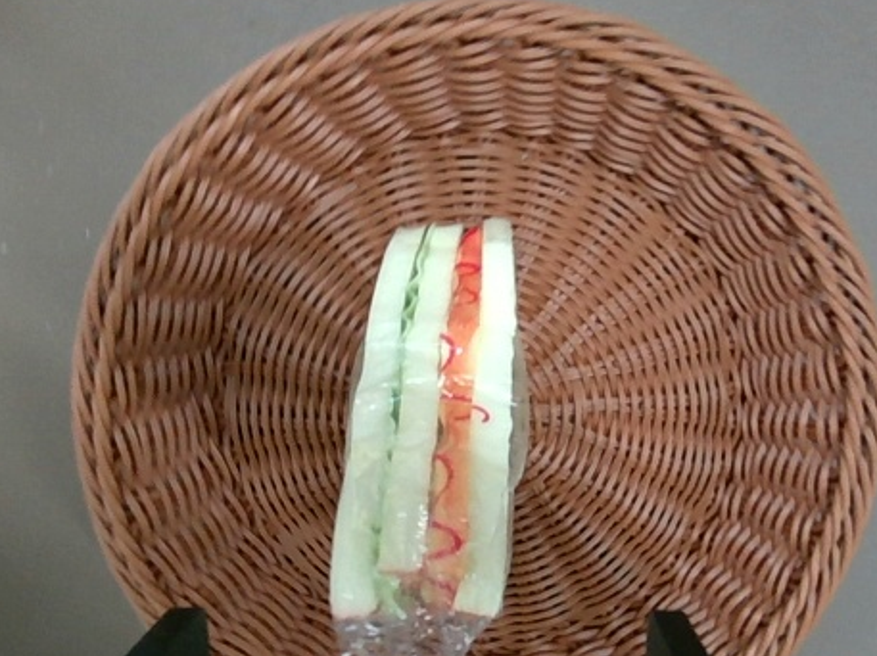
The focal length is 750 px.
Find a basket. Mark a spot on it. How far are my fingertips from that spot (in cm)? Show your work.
Where the fingertips would meet: at (433, 622), depth ≈ 16.3 cm
Basket: at (693, 298), depth ≈ 30.2 cm
Ahead = object depth − fingertip depth = 30.2 − 16.3 = 13.9 cm
Right of the fingertips ≈ 9.5 cm
Down from the fingertips ≈ -8.7 cm
Total distance = √(ahead² + right² + down²) = √(13.9² + 9.5² + (-8.7)²) = 19.0 cm
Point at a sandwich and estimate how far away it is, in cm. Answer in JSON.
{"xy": [432, 442], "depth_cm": 22.2}
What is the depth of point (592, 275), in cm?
30.0
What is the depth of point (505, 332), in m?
0.25
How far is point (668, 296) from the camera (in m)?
0.30
